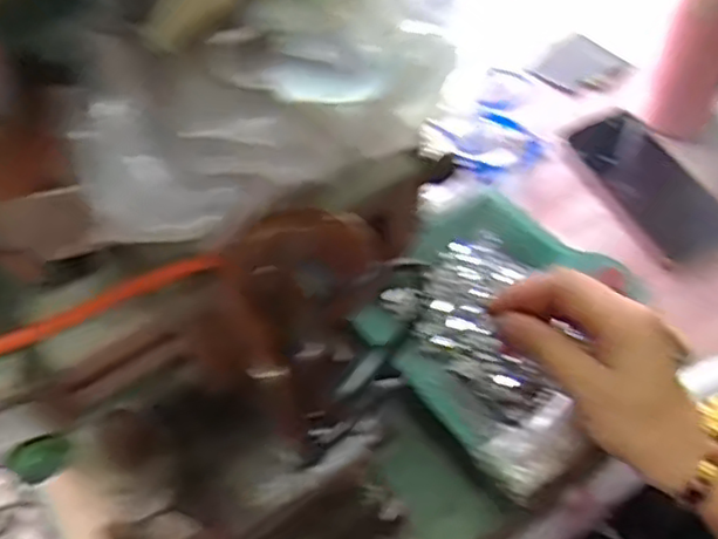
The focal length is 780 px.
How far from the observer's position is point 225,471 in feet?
1.041

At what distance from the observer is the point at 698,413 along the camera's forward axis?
1.329ft

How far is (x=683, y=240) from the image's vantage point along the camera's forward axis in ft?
2.003

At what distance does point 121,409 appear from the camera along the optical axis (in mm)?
307

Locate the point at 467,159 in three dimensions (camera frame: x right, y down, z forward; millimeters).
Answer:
(91, -92, 652)

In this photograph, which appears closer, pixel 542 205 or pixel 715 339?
pixel 715 339

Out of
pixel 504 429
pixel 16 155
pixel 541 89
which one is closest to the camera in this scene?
pixel 16 155

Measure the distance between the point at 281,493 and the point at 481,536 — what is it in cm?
17.5

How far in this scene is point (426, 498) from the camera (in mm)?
448

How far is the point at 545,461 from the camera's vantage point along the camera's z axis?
43.2cm

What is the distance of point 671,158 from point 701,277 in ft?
0.393

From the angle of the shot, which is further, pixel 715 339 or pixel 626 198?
pixel 626 198

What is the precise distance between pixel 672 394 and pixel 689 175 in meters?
0.312

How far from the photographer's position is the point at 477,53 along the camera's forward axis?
36.65 inches

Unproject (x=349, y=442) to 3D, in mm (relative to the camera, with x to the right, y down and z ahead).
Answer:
(-4, 70, 318)

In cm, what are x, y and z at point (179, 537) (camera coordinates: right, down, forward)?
(-6.8, 10.2, 30.3)

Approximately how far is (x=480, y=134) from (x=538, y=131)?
0.050 m

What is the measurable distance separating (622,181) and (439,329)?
0.813 feet

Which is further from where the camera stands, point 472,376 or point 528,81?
point 528,81

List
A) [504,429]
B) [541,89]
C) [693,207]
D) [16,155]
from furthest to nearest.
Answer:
[541,89] → [693,207] → [504,429] → [16,155]

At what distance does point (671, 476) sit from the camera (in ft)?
1.285

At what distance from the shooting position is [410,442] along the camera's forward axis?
46.2 centimetres

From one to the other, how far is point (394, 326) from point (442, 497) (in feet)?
0.365
